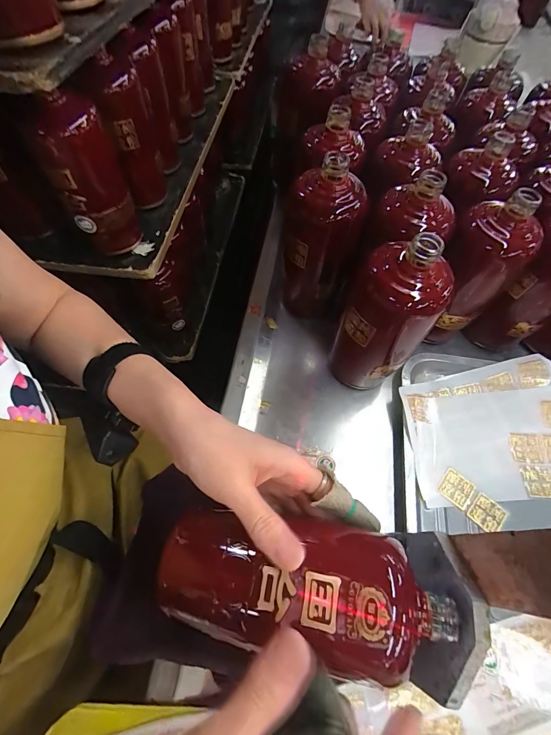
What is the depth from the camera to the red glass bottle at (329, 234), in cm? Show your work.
Edge pixels: (344, 153), (291, 313)
Physical size across the view ≈ 19.5 cm
Size in pixels = √((344 - 291)² + (313 - 153)²) = 169 px
Focal length ≈ 330 px
Depth = focal length × physical size / size in pixels = 330 × 19.5 / 169 = 38.1 cm
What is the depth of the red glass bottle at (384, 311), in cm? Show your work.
Edge pixels: (437, 235), (341, 384)
Physical size across the view ≈ 17.8 cm
Size in pixels = √((437 - 341)² + (384 - 235)²) = 177 px
Depth = focal length × physical size / size in pixels = 330 × 17.8 / 177 = 33.2 cm
